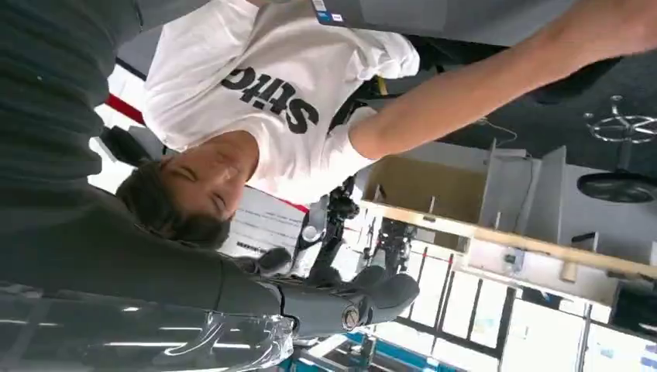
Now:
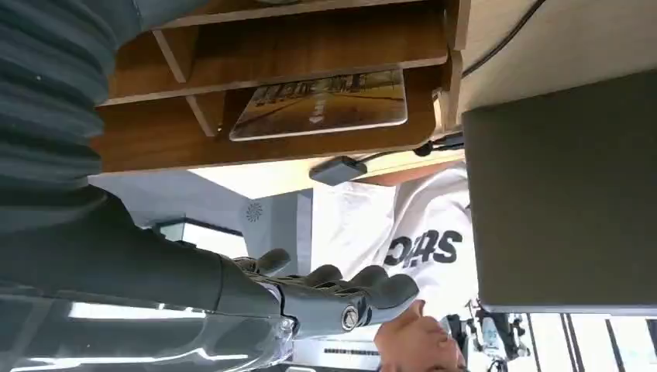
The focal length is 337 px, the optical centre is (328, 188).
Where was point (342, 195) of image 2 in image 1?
out of view
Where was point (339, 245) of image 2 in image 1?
[177, 46]
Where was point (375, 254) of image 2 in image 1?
[212, 69]
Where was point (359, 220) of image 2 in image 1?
[203, 26]
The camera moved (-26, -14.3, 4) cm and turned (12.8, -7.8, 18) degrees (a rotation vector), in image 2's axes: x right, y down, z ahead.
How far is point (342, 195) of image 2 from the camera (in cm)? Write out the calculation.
Same point in image 1: out of view, so can't triangulate
Depth by eye ≈ 64.9 cm
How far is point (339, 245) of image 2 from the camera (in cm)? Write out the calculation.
Same point in image 1: (177, 46)
Lens distortion: small
With the camera's turn undone = (177, 46) rotated by (-12.8, 7.8, -18) degrees = (213, 173)
Parallax in x = 213 - 339 = -126 px
Pixels from centre = 213 - 328 = -115 px
Depth = (focal length * move right - pixels from centre * move ahead) / parallax = (337 * (-26) - (-115) * 4) / (-126) = (-8762 - (-460)) / (-126) = -8302 / (-126) = 65.9 cm
